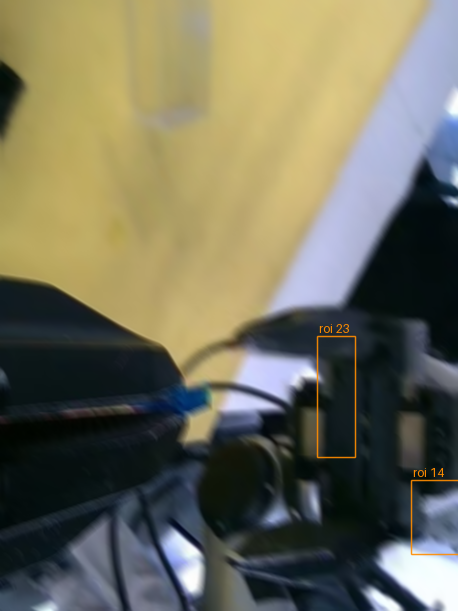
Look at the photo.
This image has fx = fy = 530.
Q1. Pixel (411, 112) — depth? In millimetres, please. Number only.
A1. 591

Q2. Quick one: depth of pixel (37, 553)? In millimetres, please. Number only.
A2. 60

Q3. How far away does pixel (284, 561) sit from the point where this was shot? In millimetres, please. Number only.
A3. 151

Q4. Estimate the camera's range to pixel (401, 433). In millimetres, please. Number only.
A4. 176

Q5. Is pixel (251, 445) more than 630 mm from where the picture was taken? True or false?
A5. False

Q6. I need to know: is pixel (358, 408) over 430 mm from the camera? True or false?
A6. False

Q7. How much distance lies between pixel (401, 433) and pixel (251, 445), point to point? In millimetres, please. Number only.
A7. 132

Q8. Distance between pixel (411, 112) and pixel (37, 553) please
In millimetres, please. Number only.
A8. 620

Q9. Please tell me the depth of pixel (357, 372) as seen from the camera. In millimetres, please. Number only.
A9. 188

